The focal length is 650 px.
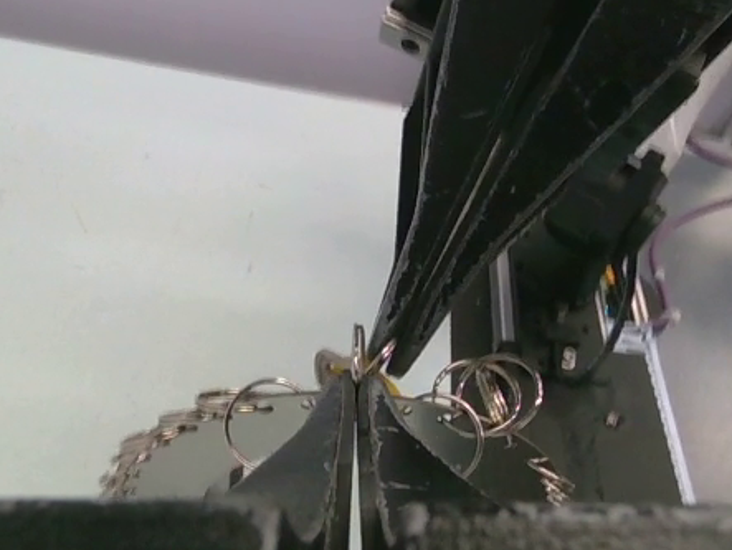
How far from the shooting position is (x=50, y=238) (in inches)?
20.08

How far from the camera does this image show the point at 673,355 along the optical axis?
0.524m

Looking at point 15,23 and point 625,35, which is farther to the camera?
point 15,23

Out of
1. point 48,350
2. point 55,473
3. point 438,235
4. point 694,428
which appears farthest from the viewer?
point 694,428

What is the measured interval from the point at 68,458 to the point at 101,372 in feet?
0.213

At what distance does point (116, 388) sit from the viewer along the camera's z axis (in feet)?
1.401

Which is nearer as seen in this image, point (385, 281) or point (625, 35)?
point (625, 35)

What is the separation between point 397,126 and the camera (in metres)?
0.700

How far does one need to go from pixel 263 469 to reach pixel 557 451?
393 millimetres

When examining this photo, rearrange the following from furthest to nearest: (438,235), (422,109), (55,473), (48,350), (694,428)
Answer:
(694,428), (48,350), (55,473), (422,109), (438,235)

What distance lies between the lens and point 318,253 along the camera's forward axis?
54.7 centimetres

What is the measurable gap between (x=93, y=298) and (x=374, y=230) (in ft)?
0.788

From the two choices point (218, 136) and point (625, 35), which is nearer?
point (625, 35)

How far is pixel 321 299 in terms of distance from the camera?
512 mm

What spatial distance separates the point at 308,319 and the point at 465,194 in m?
0.357

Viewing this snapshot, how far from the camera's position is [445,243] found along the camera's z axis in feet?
0.504

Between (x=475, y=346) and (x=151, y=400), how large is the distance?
24.5 cm

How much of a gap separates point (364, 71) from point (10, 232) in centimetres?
44.1

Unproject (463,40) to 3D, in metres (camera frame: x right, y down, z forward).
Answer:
(0.020, -0.049, 0.137)

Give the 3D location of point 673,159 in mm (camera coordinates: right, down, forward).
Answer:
(208, -78, 439)

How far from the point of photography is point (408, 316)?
0.162 metres

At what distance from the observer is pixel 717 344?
541 millimetres

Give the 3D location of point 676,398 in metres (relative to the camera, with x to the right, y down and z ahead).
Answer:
(0.240, 0.096, 0.493)
